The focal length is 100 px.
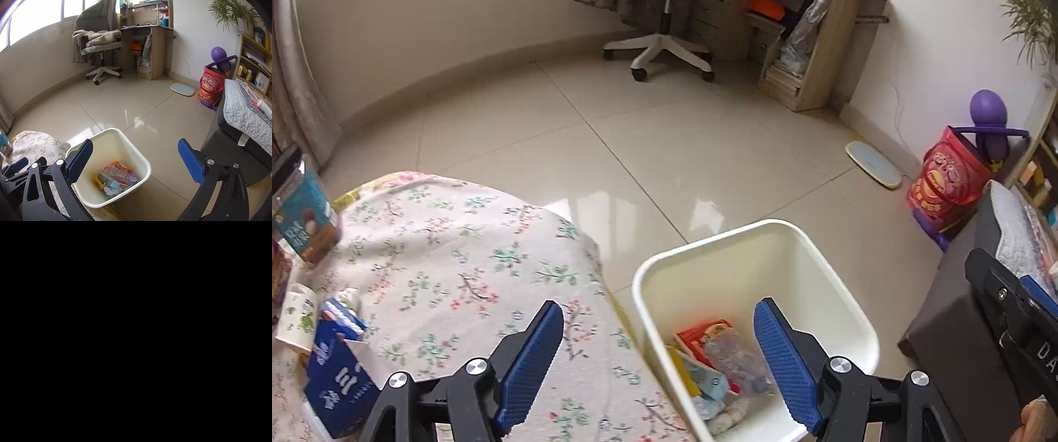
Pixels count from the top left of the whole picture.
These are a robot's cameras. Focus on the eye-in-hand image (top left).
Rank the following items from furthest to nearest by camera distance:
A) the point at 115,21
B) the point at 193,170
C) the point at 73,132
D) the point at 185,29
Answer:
1. the point at 115,21
2. the point at 185,29
3. the point at 73,132
4. the point at 193,170

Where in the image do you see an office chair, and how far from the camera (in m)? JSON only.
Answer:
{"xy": [102, 47], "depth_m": 0.992}

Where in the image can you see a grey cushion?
(241, 119)

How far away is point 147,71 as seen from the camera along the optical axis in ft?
4.265

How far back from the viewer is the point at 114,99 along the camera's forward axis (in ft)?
3.279

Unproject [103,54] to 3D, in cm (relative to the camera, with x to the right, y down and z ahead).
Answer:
(-48.4, -85.0, 136.8)

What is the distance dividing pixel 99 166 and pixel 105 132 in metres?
0.189

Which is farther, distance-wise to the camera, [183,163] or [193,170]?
[183,163]

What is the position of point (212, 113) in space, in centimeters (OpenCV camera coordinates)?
(72.5, 2.1, 80.0)

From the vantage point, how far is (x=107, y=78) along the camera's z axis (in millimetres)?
1418

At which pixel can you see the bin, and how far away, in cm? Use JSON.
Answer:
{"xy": [108, 141], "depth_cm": 37.8}

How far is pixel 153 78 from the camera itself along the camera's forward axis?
133.9cm

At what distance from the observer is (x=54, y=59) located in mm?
1045

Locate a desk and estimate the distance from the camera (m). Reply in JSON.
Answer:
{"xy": [149, 51], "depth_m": 1.088}

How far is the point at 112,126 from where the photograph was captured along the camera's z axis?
0.742 m

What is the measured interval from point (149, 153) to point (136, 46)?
5.001ft

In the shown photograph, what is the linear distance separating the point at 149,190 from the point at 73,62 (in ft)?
5.623

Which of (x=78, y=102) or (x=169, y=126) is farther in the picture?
(x=78, y=102)

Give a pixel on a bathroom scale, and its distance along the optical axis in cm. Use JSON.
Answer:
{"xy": [183, 89], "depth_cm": 111.1}

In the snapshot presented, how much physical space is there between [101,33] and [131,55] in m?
0.757

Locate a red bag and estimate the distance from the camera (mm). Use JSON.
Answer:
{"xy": [211, 85], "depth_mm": 769}

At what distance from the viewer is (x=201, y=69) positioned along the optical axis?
3.270ft

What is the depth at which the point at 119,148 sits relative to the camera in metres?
0.404
